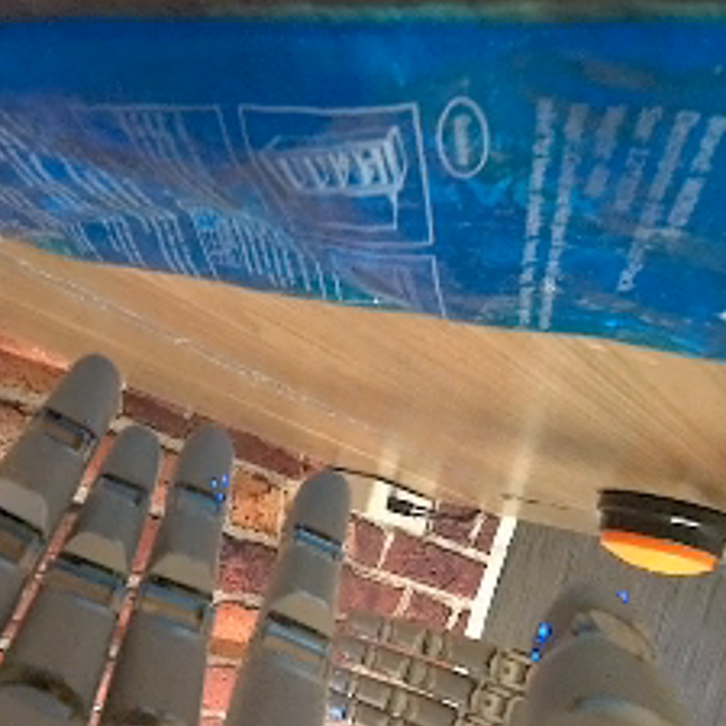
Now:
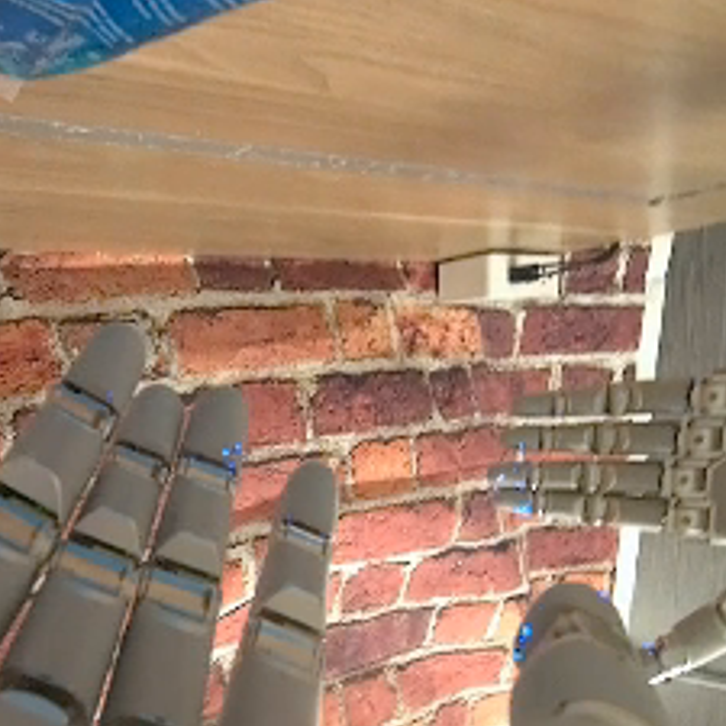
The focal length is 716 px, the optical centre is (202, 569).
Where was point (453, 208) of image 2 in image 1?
[352, 440]
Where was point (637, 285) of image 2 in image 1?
[485, 546]
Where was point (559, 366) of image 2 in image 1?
[411, 590]
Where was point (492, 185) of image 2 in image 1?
[384, 438]
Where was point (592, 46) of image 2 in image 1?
[464, 392]
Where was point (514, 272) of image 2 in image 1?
[392, 502]
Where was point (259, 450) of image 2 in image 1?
hidden
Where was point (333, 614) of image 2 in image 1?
out of view
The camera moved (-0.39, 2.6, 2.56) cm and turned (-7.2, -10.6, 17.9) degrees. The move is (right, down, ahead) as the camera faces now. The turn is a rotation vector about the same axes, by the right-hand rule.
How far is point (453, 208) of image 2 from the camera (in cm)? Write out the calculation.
Match in image 1: (352, 440)
Lens distortion: small, but non-square pixels can throw off triangulation
Depth by eye: about 58.0 cm
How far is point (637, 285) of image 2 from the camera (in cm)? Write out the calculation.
Match in image 1: (485, 546)
Lens distortion: small, but non-square pixels can throw off triangulation
Depth by eye: about 103.8 cm
